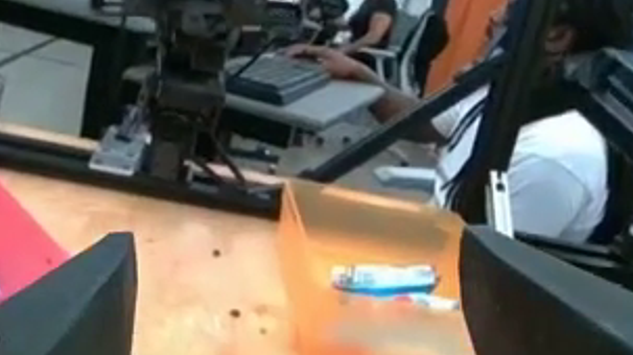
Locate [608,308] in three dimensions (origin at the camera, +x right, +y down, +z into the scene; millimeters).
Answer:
(32, 14, 80)

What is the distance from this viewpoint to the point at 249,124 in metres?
1.059

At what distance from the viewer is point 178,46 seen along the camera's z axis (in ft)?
2.264

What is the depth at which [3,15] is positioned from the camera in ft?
3.795

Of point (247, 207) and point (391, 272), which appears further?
point (247, 207)

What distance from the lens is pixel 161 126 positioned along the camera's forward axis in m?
0.740

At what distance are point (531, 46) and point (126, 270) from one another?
0.724 metres

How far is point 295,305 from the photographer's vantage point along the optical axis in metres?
0.563

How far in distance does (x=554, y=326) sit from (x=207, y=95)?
26.01 inches

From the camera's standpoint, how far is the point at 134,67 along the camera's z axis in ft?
3.643

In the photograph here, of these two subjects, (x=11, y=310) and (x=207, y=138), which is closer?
(x=11, y=310)

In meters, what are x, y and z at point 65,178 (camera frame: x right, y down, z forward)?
(-0.278, 0.002, 0.722)

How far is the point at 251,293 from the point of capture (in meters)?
0.584

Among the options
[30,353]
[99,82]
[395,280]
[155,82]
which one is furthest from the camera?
[99,82]

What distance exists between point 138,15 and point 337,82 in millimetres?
988

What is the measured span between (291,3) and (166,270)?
253 mm

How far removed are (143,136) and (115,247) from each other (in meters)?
0.800

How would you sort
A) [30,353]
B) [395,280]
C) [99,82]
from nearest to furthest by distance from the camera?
[30,353] < [395,280] < [99,82]

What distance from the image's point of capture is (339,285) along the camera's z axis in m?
0.579

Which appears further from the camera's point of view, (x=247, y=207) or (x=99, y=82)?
(x=99, y=82)

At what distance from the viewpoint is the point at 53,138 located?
0.838m

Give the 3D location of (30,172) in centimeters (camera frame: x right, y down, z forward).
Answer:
(-31.6, -0.5, 71.3)

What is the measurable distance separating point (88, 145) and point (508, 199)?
0.515 m
